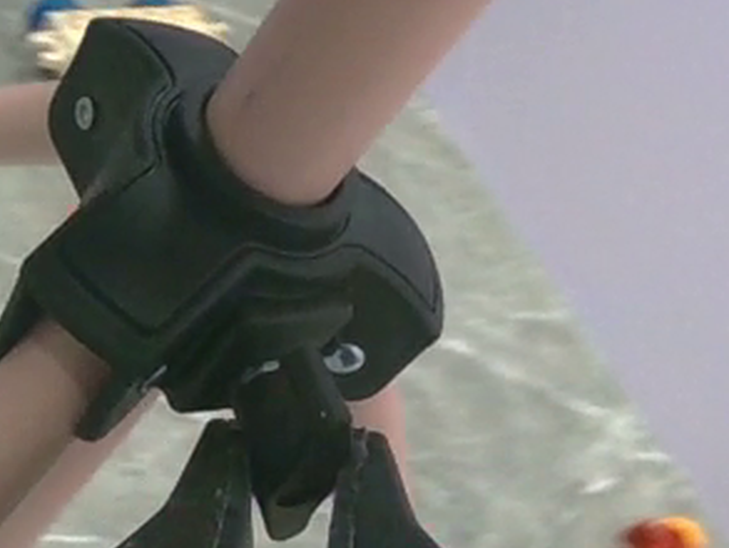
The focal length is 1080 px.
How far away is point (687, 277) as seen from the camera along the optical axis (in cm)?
62.0

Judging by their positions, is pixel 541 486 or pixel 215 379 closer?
pixel 215 379

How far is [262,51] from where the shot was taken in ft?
0.414

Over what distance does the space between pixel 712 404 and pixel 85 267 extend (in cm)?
55.0

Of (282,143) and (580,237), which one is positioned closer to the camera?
(282,143)

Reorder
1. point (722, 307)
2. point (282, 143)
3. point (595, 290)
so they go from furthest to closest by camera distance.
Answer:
point (595, 290) > point (722, 307) > point (282, 143)

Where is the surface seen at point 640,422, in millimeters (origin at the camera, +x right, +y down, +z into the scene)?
(163, 88, 640)

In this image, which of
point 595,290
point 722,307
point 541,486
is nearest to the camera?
point 541,486

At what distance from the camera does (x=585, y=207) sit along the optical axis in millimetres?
659

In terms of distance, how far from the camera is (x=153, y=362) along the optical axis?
0.124m

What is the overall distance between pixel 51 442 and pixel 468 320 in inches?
18.94

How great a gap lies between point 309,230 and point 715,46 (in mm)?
524

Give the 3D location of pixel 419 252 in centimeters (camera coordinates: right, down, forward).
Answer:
(0.8, -0.3, 15.1)

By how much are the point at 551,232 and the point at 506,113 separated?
0.083 metres

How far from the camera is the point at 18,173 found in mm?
474

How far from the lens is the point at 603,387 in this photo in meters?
0.639

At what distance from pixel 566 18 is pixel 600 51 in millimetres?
32

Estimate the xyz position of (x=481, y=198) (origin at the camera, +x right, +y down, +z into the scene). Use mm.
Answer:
(74, -48, 693)

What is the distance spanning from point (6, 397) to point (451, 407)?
0.431m

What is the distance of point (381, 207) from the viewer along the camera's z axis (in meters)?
0.150

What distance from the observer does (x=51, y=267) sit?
0.123 m

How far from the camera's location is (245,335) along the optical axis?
13.2cm
